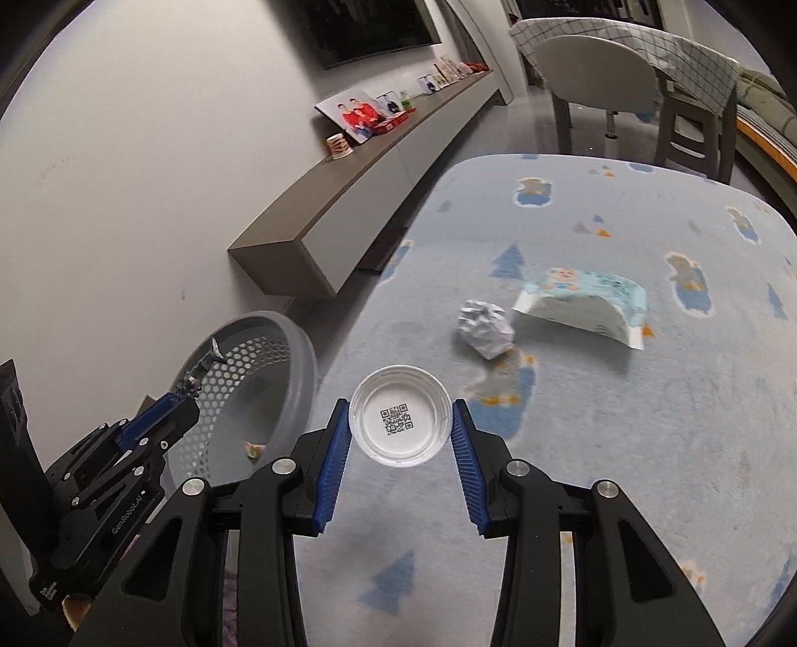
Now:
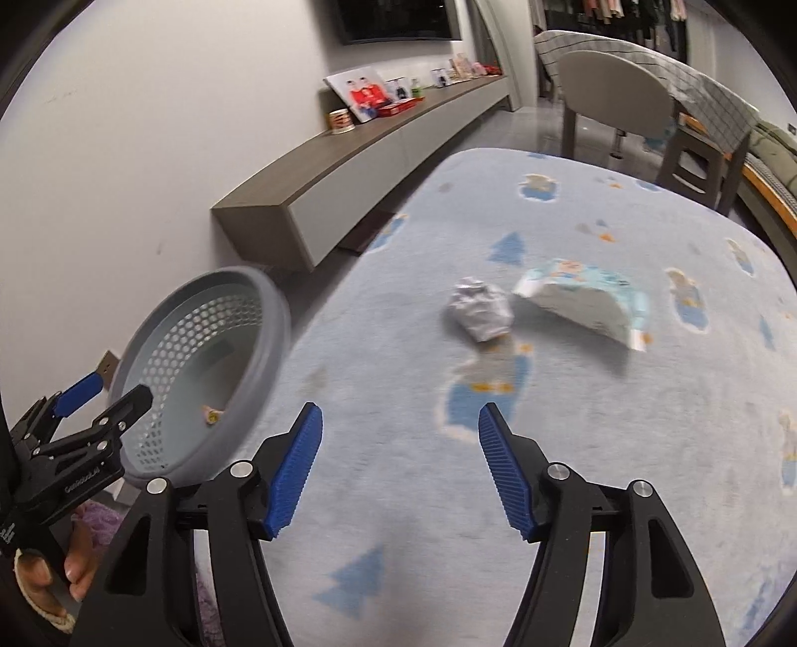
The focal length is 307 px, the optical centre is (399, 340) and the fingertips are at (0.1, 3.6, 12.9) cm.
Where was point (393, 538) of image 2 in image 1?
[423, 542]
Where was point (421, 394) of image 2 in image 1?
[439, 413]
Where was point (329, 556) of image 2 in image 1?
[369, 562]
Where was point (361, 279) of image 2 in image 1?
[376, 312]
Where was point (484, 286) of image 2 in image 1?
[485, 307]
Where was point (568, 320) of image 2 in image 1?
[569, 326]
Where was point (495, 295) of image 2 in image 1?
[497, 314]
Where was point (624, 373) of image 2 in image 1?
[628, 370]
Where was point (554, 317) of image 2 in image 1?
[556, 325]
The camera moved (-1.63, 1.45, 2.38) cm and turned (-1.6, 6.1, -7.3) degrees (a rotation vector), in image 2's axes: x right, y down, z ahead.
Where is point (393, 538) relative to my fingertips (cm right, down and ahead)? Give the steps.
Same point in image 1: (423, 542)
Lens distortion: large, but it has little effect on this depth
With the camera's turn undone = (423, 542) rotated by (1.6, -6.1, 7.3) degrees = (365, 530)
Shift in x = 365 - 393 = -28 px
Pixels from centre = 365 - 399 = -34 px
Depth = (focal length * move right - pixels from centre * move ahead) / shift = (307 * (-1.63) - (-34) * 2.38) / (-28) = (-500.41 - (-80.92)) / (-28) = -419.49 / (-28) = 15.0 cm
Right of the camera: about -0.4 cm
Down from the camera: about 11.4 cm
From the fingertips = (right, down, depth) - fingertips = (-0.4, 11.4, 15.0) - (0.1, 3.6, 12.9) = (-0.5, 7.8, 2.1) cm
Would the fingertips close on that exact spot? no
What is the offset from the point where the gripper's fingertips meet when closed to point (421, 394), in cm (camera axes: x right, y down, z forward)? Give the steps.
Same point in image 1: (439, 413)
Lens distortion: small
With the camera's turn undone = (439, 413) rotated by (1.6, -6.1, 7.3) degrees = (397, 406)
Shift in x = 397 - 421 = -24 px
Pixels from centre = 397 - 399 = -2 px
Depth = (focal length * move right - pixels from centre * move ahead) / shift = (307 * (-1.63) - (-2) * 2.38) / (-24) = (-500.41 - (-4.76)) / (-24) = -495.65 / (-24) = 20.7 cm
Right of the camera = (x - centre x) * depth / focal length = (421 - 399) * 20.7 / 307 = 1.5 cm
Down from the camera = (y - centre y) * depth / focal length = (394 - 340) * 20.7 / 307 = 3.6 cm
From the fingertips = (right, down, depth) - fingertips = (1.5, 3.6, 20.7) - (0.1, 3.6, 12.9) = (1.4, 0.0, 7.8) cm
Would the fingertips close on that exact spot? no
